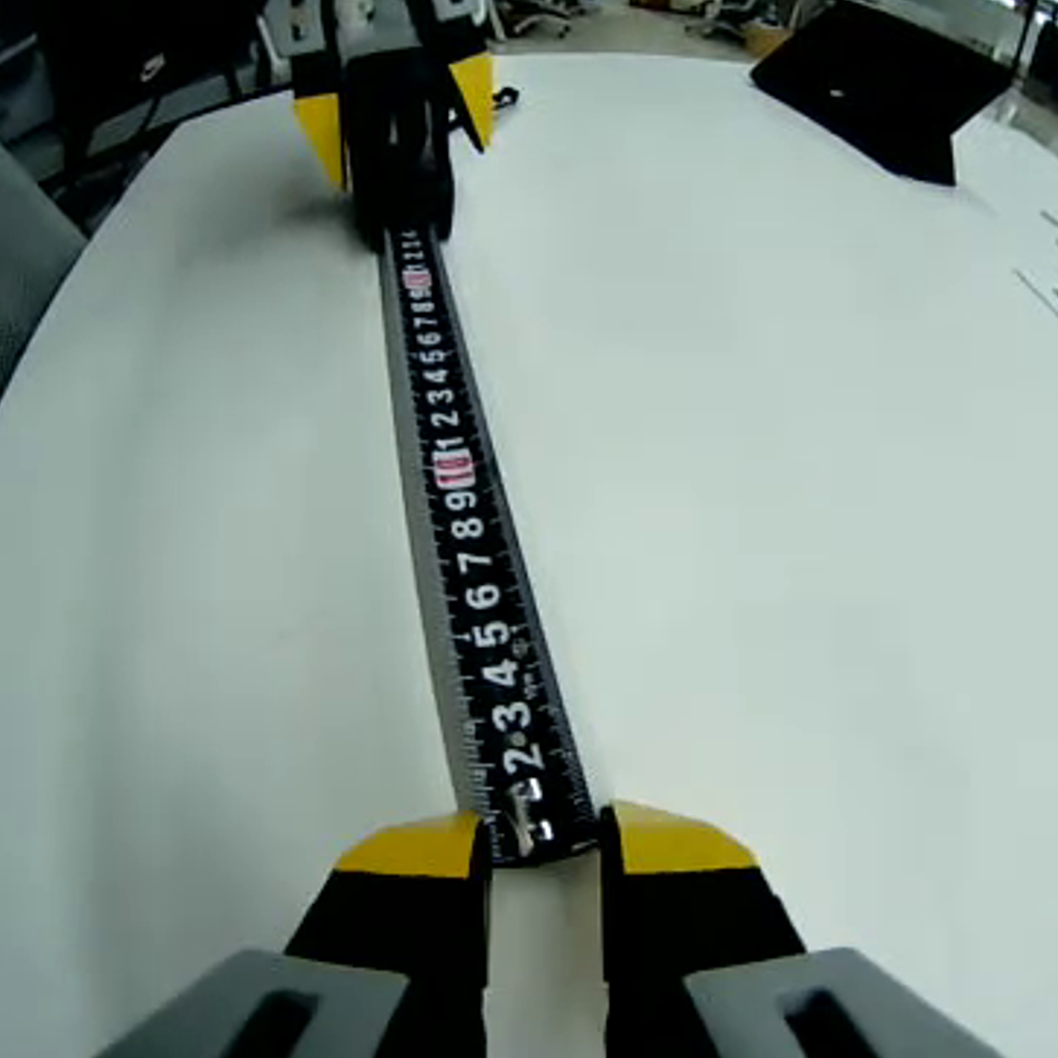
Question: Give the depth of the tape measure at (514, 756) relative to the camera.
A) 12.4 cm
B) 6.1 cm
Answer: A

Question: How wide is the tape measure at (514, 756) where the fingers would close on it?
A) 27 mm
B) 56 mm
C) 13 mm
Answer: A

